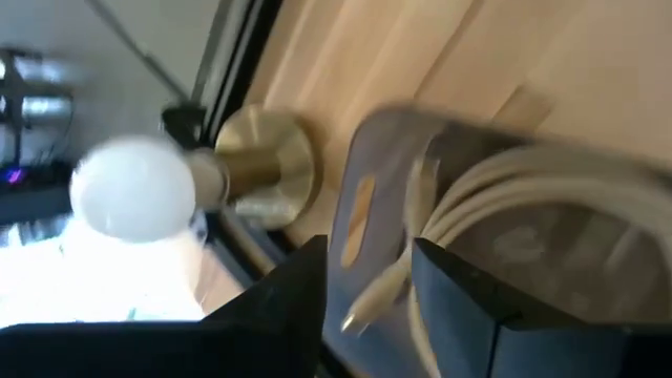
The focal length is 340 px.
* **the brass-based white lamp at <264, 169> side relative to gripper (left/right):** left
* **axial distance tip to the brass-based white lamp at <264, 169>:** 6.3 inches
